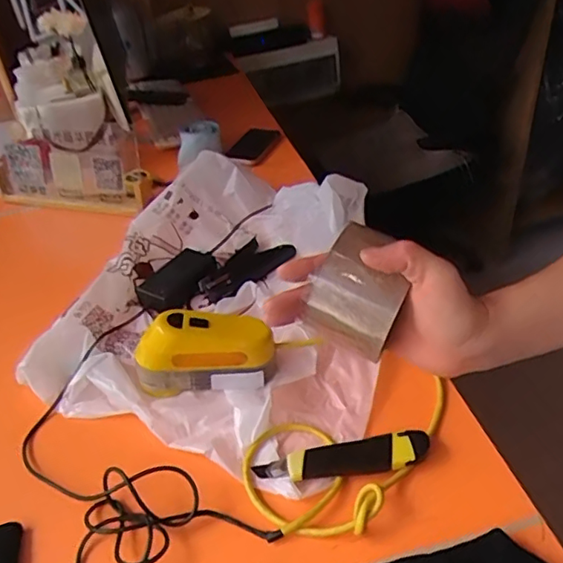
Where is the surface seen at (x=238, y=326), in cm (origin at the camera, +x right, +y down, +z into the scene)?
(-4.9, 5.1, 64.2)

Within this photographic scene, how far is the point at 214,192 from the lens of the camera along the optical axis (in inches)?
36.69

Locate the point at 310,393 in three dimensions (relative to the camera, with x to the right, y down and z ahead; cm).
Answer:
(3.4, 12.9, 65.6)

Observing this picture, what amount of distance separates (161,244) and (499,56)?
137.5cm

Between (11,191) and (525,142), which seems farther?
(525,142)

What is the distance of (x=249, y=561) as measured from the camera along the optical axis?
0.50 meters

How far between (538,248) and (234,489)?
1.87 metres

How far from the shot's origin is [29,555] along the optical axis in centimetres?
51.2

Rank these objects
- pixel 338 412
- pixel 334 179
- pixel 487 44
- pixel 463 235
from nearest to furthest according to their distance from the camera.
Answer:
pixel 338 412 → pixel 334 179 → pixel 487 44 → pixel 463 235

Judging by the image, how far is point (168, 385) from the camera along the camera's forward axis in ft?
2.11

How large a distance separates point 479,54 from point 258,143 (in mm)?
929

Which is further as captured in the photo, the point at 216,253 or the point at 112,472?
the point at 216,253

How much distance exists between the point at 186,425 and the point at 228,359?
0.275 feet

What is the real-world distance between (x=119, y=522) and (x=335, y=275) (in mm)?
319

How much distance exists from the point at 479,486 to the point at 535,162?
5.234 feet

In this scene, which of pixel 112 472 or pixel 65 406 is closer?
pixel 112 472

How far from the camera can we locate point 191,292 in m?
0.79

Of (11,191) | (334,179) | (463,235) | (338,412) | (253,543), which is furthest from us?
(463,235)

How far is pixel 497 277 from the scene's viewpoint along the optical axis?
209.7 centimetres

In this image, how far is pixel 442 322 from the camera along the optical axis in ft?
1.22

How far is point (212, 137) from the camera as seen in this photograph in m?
1.13

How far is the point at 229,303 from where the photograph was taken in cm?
74.8

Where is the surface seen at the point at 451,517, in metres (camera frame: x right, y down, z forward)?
(0.157, 0.217, 0.522)
